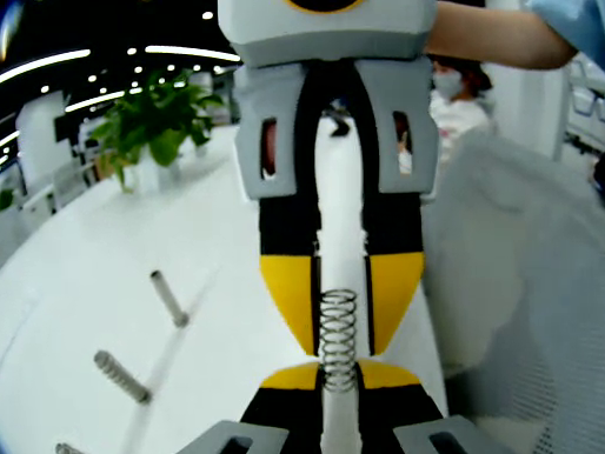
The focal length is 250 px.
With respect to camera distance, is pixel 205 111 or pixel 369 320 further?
pixel 205 111

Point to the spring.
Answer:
(337, 334)

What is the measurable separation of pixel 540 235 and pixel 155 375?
330mm

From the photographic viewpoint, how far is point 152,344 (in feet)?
0.59

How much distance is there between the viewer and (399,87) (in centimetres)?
8.4

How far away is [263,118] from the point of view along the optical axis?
0.10 metres

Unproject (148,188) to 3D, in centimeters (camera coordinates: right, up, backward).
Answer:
(-40.6, 10.6, -56.3)

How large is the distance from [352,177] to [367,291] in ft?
1.41

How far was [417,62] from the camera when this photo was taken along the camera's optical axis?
8.1 centimetres

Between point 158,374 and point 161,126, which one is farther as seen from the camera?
point 161,126

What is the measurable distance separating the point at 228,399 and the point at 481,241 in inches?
9.66

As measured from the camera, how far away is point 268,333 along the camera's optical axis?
0.19 m

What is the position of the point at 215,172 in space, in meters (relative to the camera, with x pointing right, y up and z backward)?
(-0.228, 0.144, -0.618)

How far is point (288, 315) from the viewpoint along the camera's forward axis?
0.10 meters

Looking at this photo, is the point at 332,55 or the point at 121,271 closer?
the point at 332,55

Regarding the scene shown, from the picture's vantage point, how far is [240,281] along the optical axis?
249 millimetres

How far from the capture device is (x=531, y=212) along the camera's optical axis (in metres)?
0.14

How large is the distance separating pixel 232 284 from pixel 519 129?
6.647 ft
